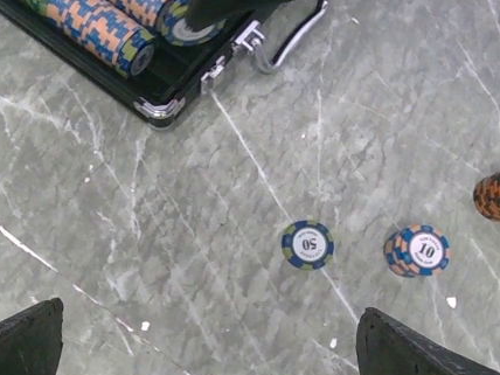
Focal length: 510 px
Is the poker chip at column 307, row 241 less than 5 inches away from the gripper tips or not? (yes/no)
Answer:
No
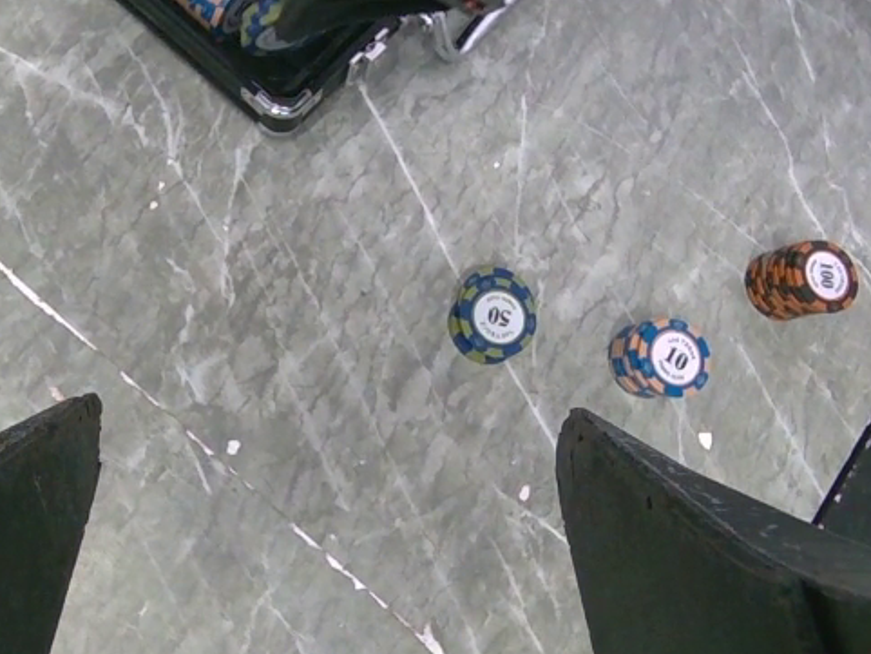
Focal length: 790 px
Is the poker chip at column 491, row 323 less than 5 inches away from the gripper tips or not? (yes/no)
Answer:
No
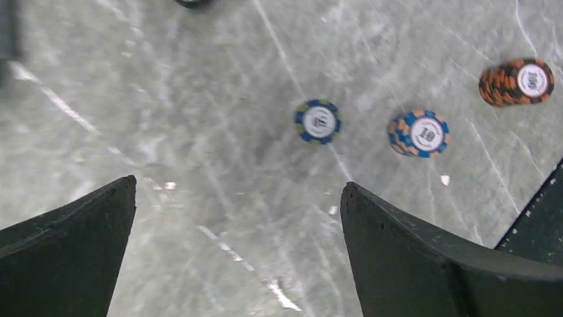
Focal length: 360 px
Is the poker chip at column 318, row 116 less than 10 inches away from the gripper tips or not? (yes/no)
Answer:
Yes
